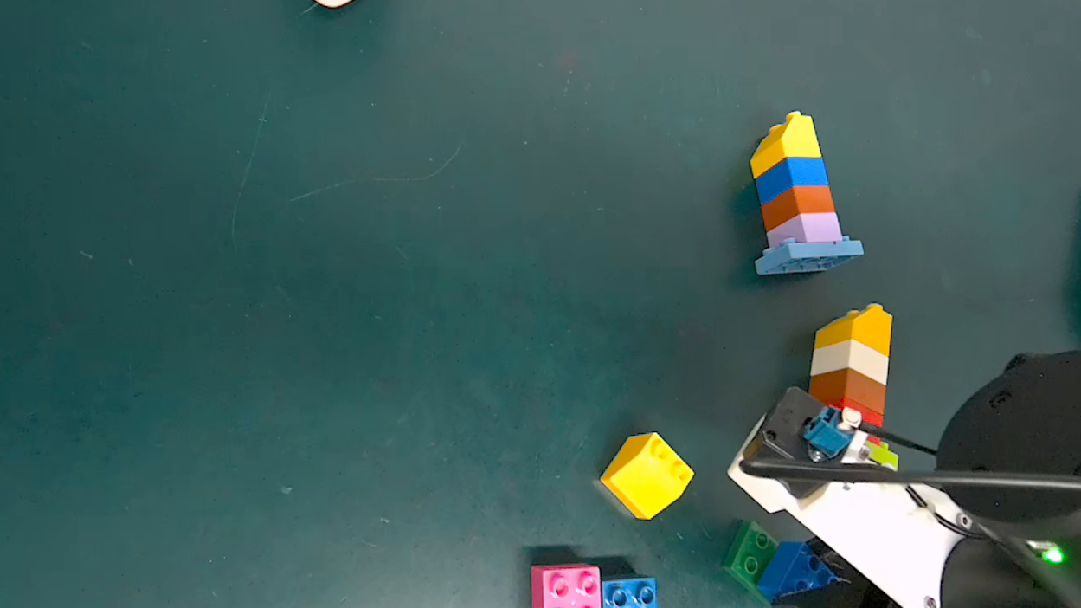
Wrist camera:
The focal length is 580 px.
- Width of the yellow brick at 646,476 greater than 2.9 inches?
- No.
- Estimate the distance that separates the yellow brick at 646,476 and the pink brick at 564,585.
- 2.7 inches.
